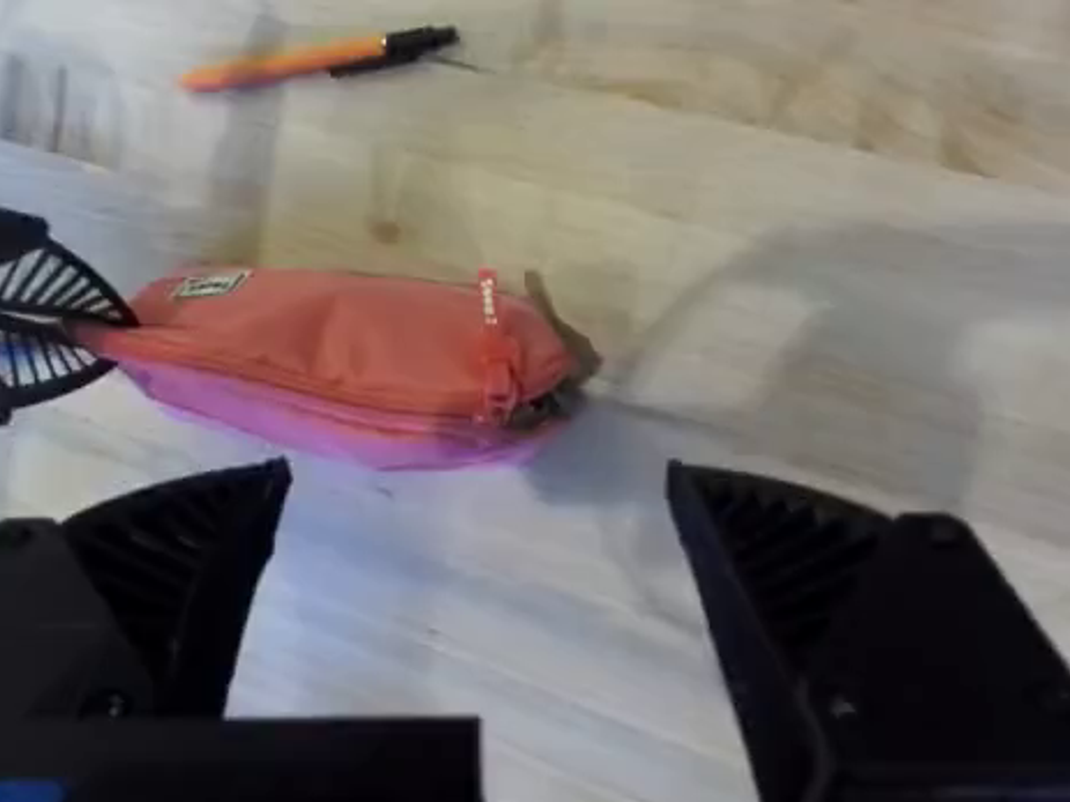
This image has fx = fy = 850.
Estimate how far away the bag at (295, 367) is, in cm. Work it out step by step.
Real span ~ 21.1 cm
Edges: (118, 365), (592, 371)
Span in pixels = sqrt((592 - 118)**2 + (371 - 365)**2) = 474 px
Distance = focal length * real span / span in pixels = 850 * 21.1 / 474 = 37.8 cm
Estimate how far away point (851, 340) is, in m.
0.364
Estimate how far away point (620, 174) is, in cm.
38.2
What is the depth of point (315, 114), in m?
0.418
